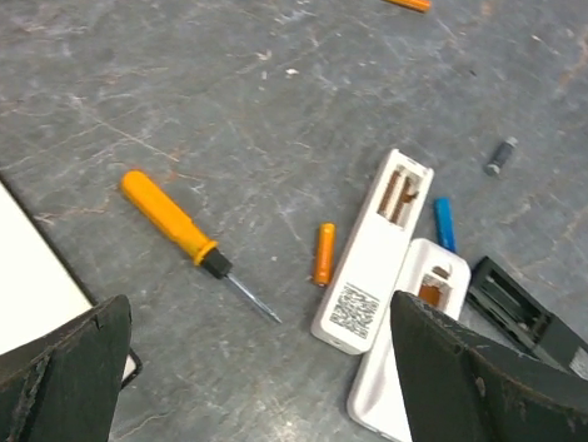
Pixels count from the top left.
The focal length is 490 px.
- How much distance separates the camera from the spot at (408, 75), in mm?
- 423 millimetres.
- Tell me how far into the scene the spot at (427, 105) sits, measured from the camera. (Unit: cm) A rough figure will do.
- 42 centimetres.
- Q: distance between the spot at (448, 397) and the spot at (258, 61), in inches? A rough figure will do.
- 13 inches.
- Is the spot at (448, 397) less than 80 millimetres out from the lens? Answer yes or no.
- No.
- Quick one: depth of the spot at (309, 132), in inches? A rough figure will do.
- 15 inches.
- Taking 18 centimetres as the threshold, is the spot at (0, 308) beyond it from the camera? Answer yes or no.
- Yes.
